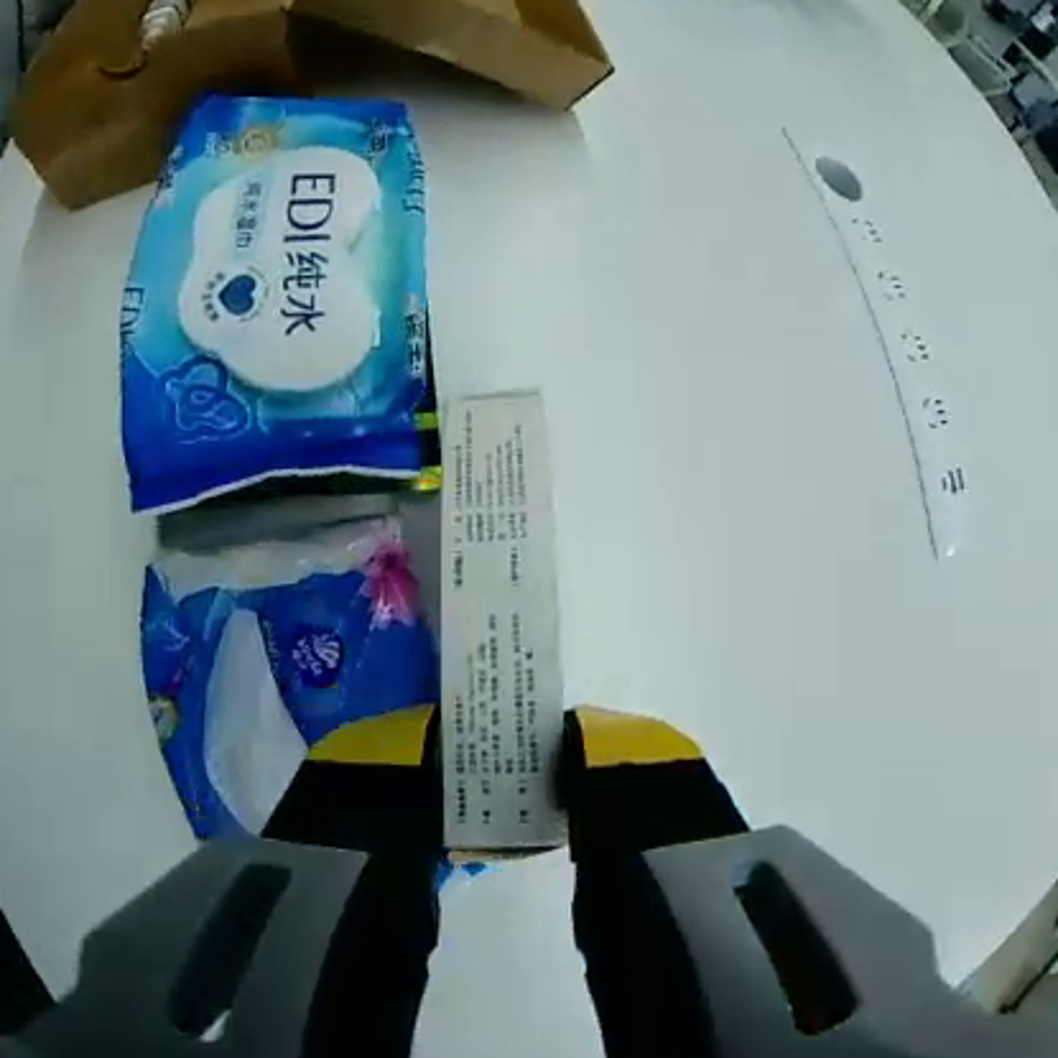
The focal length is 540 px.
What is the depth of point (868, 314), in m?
0.248
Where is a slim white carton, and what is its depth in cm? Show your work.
Location: (503, 618)
Endpoints: (442, 626), (559, 623)
Size in the image = sqrt((559 - 442)^2 + (626 - 623)^2) = 117 px
Physical size ≈ 2.6 cm
Distance from the camera = focal length * physical size / size in the image = 540 * 2.6 / 117 = 12.0 cm
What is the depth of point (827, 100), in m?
0.298
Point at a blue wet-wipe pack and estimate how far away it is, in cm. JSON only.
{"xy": [279, 294], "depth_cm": 16.7}
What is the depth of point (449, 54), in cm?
18.9
